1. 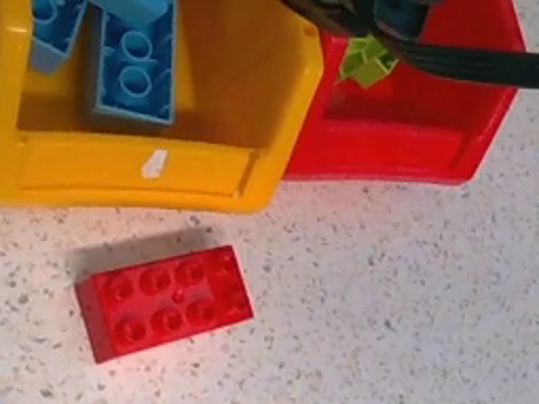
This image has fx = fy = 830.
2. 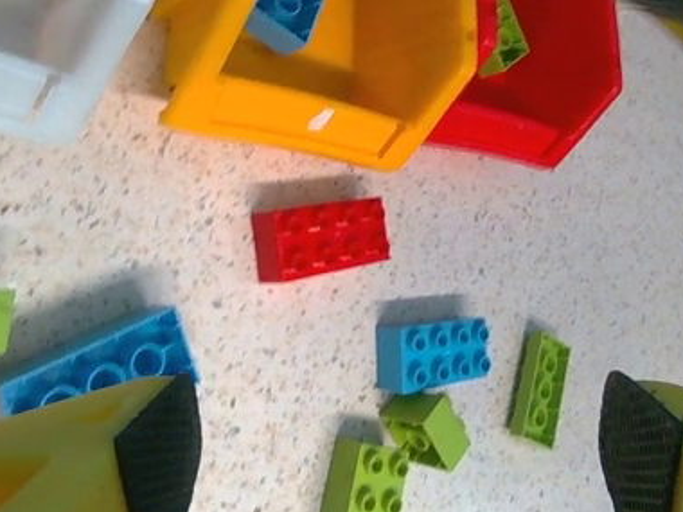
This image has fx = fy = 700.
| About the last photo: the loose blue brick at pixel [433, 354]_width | 1.3 inches. |
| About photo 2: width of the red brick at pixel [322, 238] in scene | 1.3 inches. |
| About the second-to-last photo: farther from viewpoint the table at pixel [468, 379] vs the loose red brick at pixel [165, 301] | The table. |
